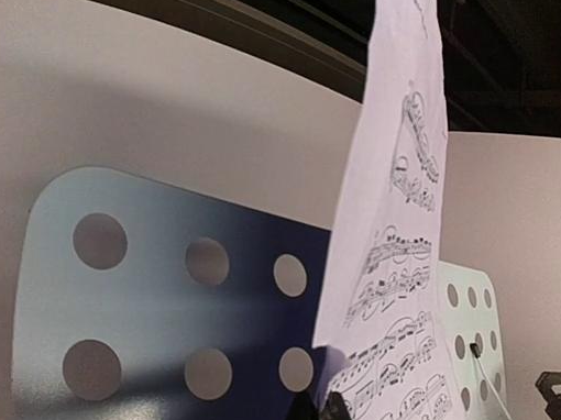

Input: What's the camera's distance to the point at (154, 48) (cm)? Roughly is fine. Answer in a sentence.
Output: The point at (154, 48) sits 48 centimeters from the camera.
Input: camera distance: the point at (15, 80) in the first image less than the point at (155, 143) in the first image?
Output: Yes.
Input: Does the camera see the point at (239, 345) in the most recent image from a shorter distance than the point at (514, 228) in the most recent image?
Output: Yes.
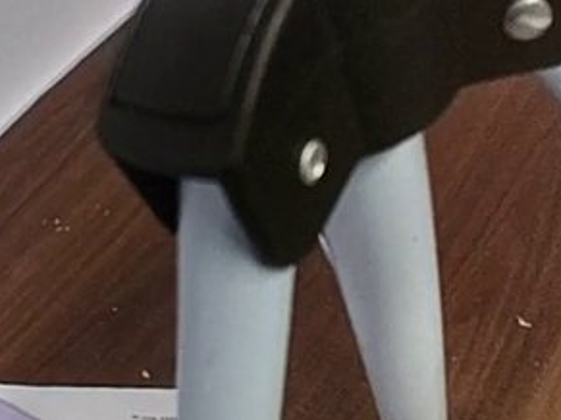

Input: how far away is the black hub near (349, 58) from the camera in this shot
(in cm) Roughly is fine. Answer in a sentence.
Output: The image puts the black hub near (349, 58) at a depth of 6 centimeters.
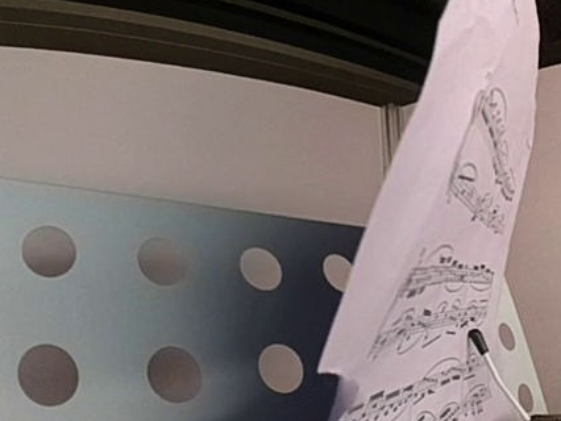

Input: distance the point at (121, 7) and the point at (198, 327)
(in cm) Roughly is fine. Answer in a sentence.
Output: The segment joining the point at (121, 7) and the point at (198, 327) has a length of 242 centimeters.
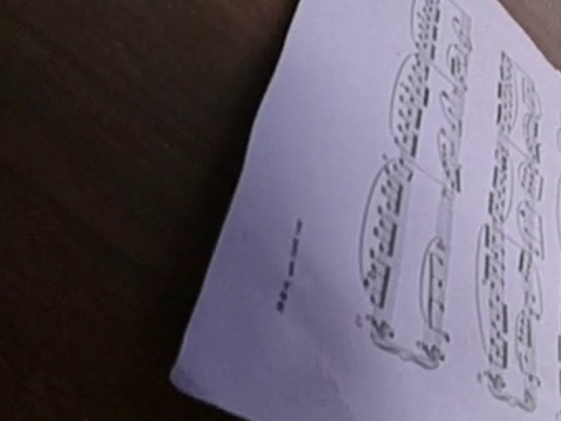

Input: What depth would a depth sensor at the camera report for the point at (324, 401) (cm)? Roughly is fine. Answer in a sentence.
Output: The point at (324, 401) is at a depth of 12 centimeters.
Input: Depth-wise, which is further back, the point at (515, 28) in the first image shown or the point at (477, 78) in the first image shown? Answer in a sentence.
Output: Given the point at (515, 28) in the first image shown and the point at (477, 78) in the first image shown, the farther one from the lens is the point at (477, 78) in the first image shown.
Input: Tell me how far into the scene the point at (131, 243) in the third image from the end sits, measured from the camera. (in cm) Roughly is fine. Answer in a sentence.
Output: The camera is separated from the point at (131, 243) in the third image from the end by 42 centimeters.
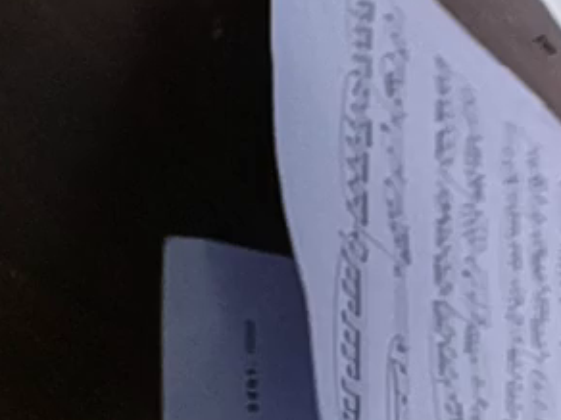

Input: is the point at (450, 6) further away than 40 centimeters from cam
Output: No.
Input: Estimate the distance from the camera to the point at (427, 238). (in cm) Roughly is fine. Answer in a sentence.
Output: From the look of it, the point at (427, 238) is 19 centimeters from the camera.
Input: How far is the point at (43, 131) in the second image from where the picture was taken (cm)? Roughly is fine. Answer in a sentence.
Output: The estimated depth of the point at (43, 131) in the second image from the camera is 53 centimeters.
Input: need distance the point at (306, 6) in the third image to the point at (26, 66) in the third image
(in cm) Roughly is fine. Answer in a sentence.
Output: The distance from the point at (306, 6) in the third image to the point at (26, 66) in the third image is 233 centimeters.
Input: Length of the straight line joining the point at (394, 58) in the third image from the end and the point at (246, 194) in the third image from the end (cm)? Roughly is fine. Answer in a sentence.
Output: Measured in 3D, the distance from the point at (394, 58) in the third image from the end to the point at (246, 194) in the third image from the end is 281 centimeters.
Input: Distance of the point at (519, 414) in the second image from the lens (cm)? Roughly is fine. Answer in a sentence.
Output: From where the picture was taken, the point at (519, 414) in the second image is about 29 centimeters away.
